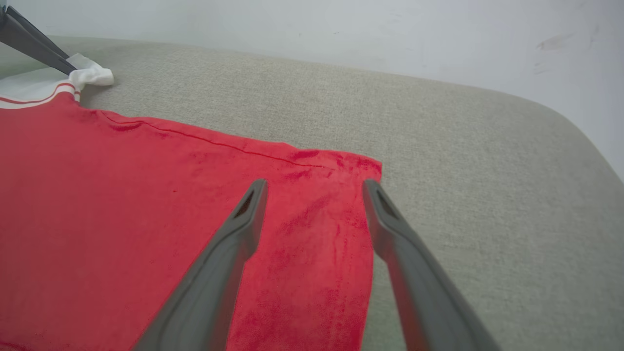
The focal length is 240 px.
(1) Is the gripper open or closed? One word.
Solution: Open
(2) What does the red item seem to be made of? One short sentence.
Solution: It seems to be made of fabric.
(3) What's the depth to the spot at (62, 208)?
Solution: 15.5 centimeters
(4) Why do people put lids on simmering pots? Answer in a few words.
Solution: To keep heat and moisture in
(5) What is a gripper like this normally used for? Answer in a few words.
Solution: Grasping and moving objects
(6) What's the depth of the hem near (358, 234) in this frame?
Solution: 15.4 centimeters
